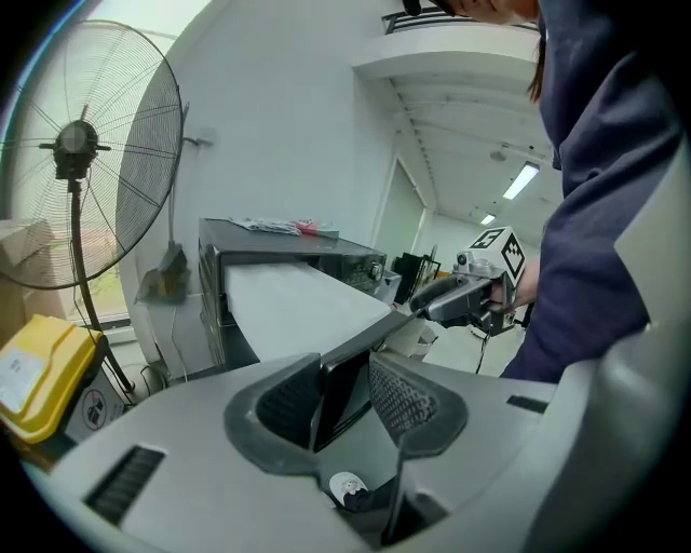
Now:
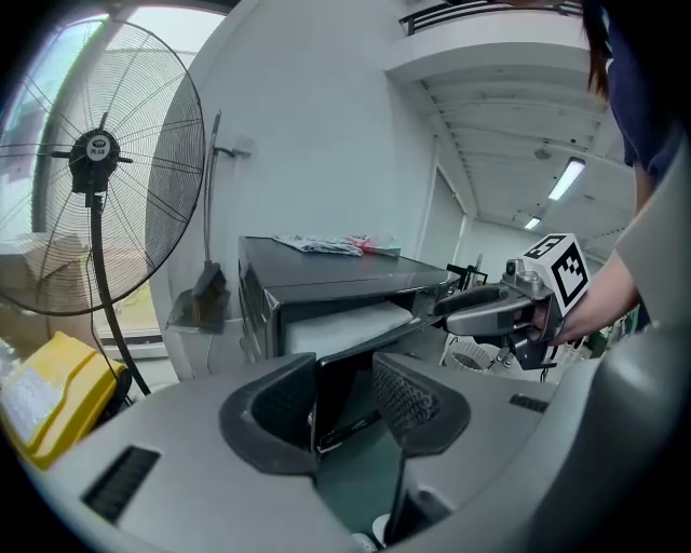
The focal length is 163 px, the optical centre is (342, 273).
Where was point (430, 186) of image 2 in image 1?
[388, 178]
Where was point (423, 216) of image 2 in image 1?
[380, 206]
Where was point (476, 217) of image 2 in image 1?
[436, 211]
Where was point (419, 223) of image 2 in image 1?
[375, 212]
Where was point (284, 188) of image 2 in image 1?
[242, 175]
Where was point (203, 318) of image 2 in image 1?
[168, 292]
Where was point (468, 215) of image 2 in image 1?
[427, 208]
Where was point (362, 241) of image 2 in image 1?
[306, 224]
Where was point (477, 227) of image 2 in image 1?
[436, 220]
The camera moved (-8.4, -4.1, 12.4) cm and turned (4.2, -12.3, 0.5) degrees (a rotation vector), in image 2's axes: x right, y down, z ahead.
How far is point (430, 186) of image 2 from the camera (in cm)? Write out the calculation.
Same point in image 1: (388, 178)
Lens distortion: too large to triangulate
Depth by eye ≈ 189.8 cm
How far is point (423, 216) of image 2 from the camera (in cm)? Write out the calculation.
Same point in image 1: (380, 206)
Lens distortion: too large to triangulate
Depth by eye ≈ 200.1 cm
